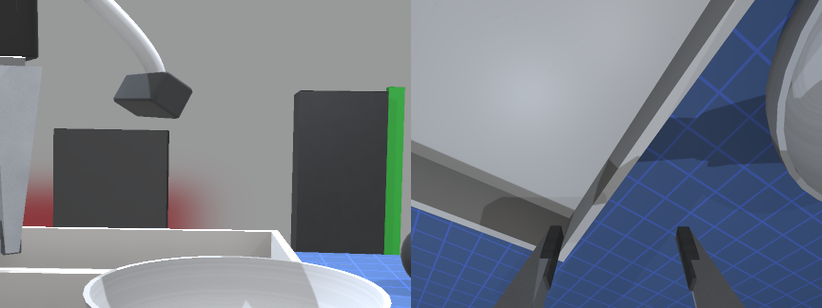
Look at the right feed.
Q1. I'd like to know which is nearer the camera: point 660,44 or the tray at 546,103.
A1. point 660,44

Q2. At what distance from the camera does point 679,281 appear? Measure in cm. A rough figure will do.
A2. around 25 cm

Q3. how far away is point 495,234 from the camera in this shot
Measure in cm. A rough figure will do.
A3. around 16 cm

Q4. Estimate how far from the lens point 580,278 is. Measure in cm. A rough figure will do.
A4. around 25 cm

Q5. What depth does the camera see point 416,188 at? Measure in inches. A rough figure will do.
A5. around 6 in

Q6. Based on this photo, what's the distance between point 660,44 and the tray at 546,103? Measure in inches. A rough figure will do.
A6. around 3 in

